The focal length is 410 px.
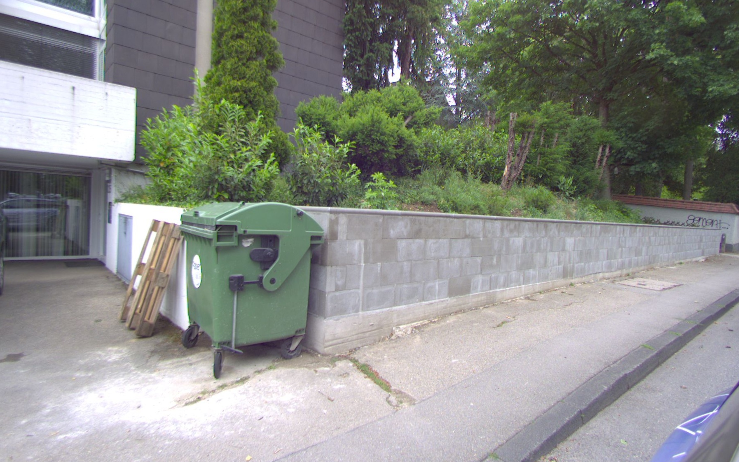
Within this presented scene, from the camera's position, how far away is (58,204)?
363 inches

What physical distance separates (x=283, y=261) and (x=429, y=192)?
5188mm

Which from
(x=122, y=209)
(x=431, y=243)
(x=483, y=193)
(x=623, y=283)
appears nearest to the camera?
(x=431, y=243)

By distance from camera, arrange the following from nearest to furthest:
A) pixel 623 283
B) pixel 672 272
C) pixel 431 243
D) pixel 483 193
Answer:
1. pixel 431 243
2. pixel 623 283
3. pixel 483 193
4. pixel 672 272

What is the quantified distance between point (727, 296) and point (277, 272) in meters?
8.58

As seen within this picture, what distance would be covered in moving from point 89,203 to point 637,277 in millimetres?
12793

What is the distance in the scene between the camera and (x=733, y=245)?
65.2ft

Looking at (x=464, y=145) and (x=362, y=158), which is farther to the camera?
(x=464, y=145)

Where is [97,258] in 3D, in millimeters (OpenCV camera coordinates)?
(-6367, 615, 9462)

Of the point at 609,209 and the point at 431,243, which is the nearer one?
the point at 431,243

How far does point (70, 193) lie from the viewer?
939 cm

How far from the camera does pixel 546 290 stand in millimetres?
7089

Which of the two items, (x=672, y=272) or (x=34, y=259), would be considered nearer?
(x=34, y=259)

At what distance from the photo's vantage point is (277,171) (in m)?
5.16

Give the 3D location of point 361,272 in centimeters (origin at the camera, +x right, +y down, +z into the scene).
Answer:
(-8, 42, 435)

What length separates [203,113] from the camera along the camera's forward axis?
4955 mm

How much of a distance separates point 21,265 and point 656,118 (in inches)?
825

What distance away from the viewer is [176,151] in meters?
4.49

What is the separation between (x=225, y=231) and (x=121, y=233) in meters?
5.18

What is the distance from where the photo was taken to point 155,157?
6.67 m

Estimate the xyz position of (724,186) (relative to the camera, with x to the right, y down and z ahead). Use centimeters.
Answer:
(1768, -213, 2068)

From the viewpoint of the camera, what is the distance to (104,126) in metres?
7.27

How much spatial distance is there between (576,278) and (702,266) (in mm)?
7481
